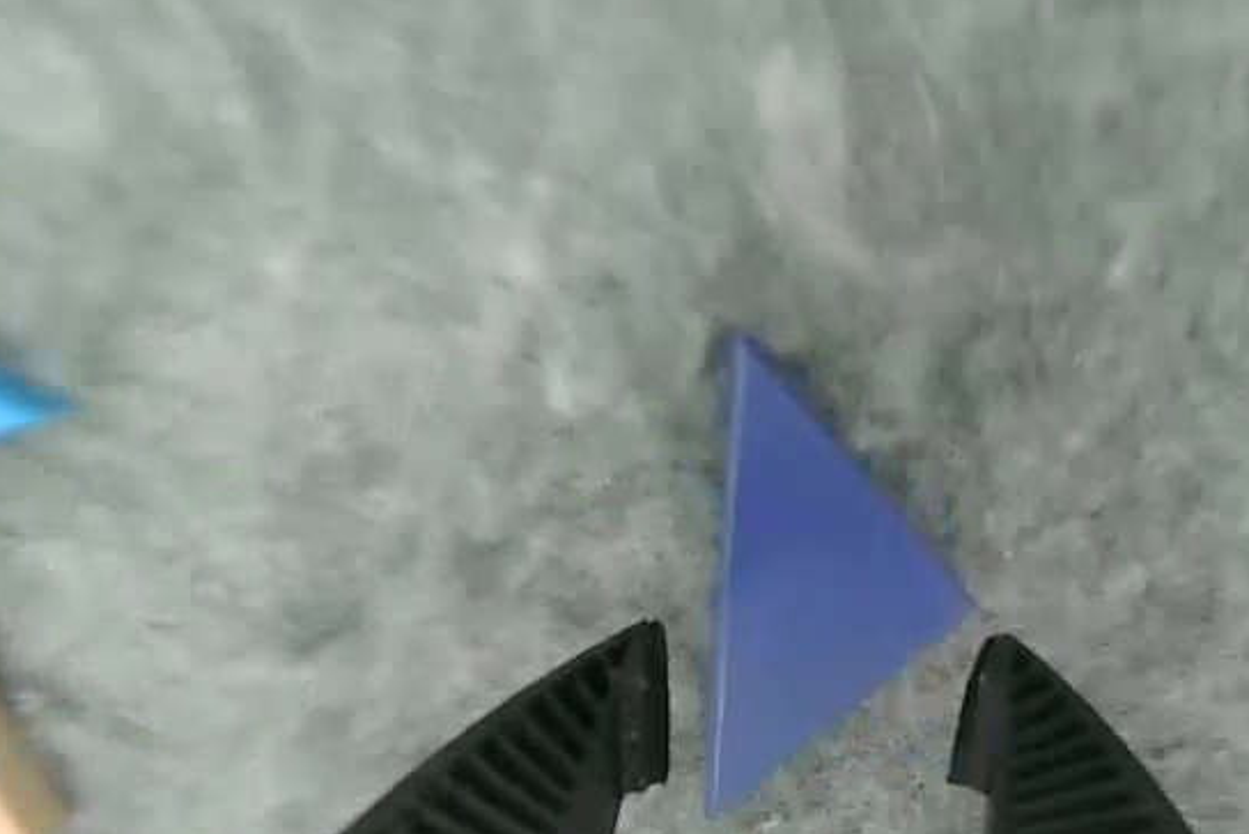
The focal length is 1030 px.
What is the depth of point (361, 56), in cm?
13.3
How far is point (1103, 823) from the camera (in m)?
0.10
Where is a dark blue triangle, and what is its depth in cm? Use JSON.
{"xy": [804, 568], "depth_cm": 14.1}
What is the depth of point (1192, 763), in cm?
15.4
